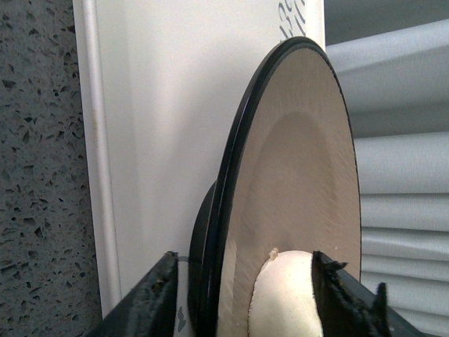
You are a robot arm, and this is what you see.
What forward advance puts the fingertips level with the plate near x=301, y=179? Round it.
Close to 10cm.
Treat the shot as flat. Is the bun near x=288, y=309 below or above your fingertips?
The bun near x=288, y=309 appears below the fingertips in the shot.
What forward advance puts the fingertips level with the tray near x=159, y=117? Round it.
Close to 5cm.
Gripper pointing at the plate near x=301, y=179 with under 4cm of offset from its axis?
No
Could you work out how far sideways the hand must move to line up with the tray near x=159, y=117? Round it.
I'd say 3cm to the left.
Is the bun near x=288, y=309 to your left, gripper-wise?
No
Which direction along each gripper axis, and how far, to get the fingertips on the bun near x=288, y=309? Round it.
It's 2cm to the right, 4cm down and 2cm forward.
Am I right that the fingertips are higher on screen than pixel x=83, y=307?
Yes.
